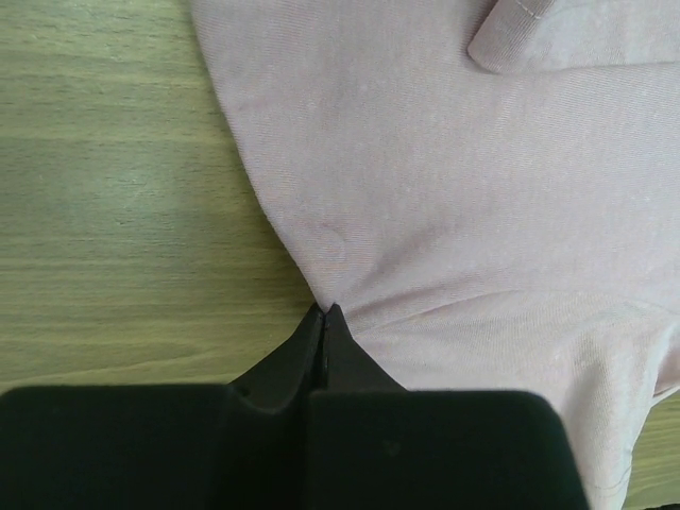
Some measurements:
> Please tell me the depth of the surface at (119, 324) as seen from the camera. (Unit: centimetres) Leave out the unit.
15.2
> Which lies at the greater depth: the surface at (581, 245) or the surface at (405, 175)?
surface at (581, 245)
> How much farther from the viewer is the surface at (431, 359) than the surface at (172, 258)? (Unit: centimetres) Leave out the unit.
4.0
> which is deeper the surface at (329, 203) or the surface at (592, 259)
surface at (592, 259)
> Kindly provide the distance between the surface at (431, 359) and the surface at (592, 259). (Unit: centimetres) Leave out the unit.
8.2
